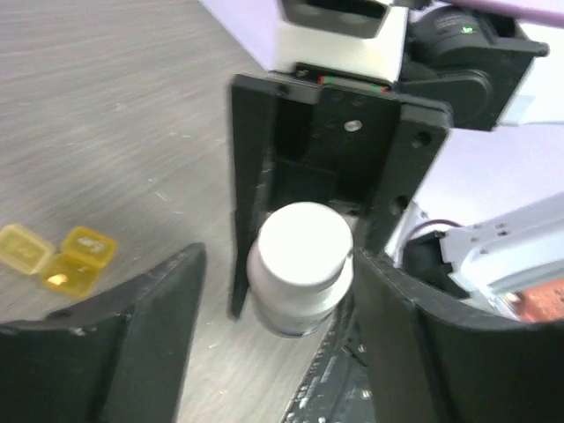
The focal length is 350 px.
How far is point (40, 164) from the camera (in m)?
0.349
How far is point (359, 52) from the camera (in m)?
0.156
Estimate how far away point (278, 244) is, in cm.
14.5
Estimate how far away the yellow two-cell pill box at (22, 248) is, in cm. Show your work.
True span ≈ 3.1 cm
Endpoints: (11, 267), (32, 232)
Span in pixels = sqrt((32 - 11)^2 + (267 - 232)^2) = 41 px
Distance from the camera = focal length * true span / span in pixels = 350 * 3.1 / 41 = 26.5 cm
